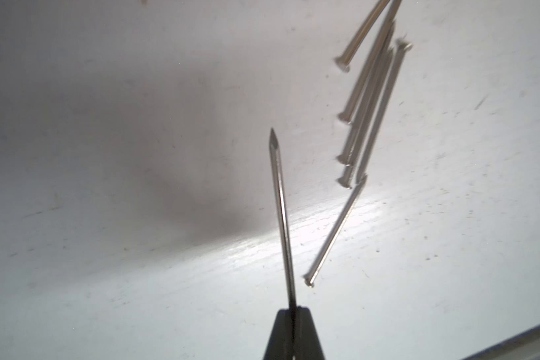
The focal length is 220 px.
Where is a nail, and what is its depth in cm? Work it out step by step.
Position in the image: (313, 272)
Endpoints: (307, 285), (359, 182)
Size in pixels = sqrt((359 - 307)^2 + (285 - 182)^2) = 115 px
Actual size ≈ 7.0 cm
Depth = focal length * actual size / size in pixels = 220 * 7.0 / 115 = 13.4 cm
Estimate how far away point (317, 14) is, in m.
0.110
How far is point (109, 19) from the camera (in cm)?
9.5
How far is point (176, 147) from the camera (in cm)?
11.2
